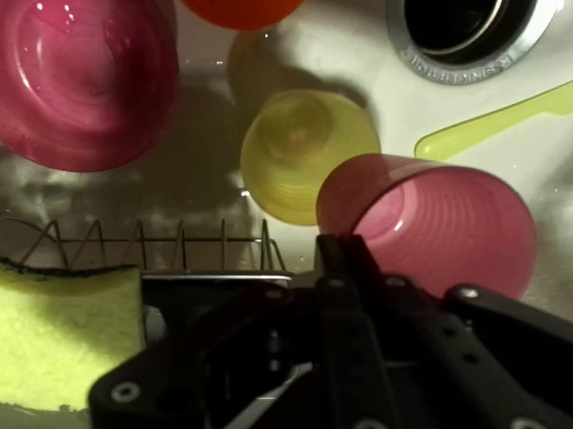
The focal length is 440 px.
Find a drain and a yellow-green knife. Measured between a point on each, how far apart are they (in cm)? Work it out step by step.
Drain: at (462, 73), depth ≈ 30.8 cm
Yellow-green knife: at (519, 114), depth ≈ 31.9 cm
Offset across the image ≈ 5.2 cm
Depth offset = 31.9 − 30.8 = 1.1 cm
Straight-line distance = √(offset across the image² + depth offset²) = √(5.2² + 1.1²) = 5.3 cm
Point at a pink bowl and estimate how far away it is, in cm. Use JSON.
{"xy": [61, 120], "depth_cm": 29.4}
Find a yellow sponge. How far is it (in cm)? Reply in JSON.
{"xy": [6, 331], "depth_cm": 17.4}
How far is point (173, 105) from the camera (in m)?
0.272
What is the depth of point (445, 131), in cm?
32.3
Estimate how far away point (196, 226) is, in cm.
33.1
